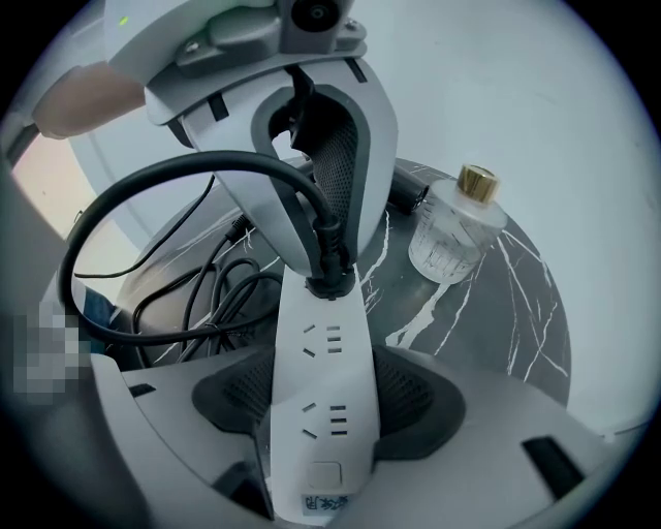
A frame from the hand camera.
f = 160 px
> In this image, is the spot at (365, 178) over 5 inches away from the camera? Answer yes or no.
No
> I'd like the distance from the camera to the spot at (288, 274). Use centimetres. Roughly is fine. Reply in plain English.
From the viewpoint of this photo, the spot at (288, 274) is 11 centimetres away.
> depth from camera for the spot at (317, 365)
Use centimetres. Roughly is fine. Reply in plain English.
The distance from the camera to the spot at (317, 365) is 8 centimetres.
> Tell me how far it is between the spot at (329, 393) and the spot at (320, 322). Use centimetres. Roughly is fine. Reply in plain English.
The Euclidean distance from the spot at (329, 393) to the spot at (320, 322) measures 4 centimetres.
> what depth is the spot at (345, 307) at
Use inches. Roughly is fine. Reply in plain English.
The z-distance from the camera to the spot at (345, 307) is 4 inches.
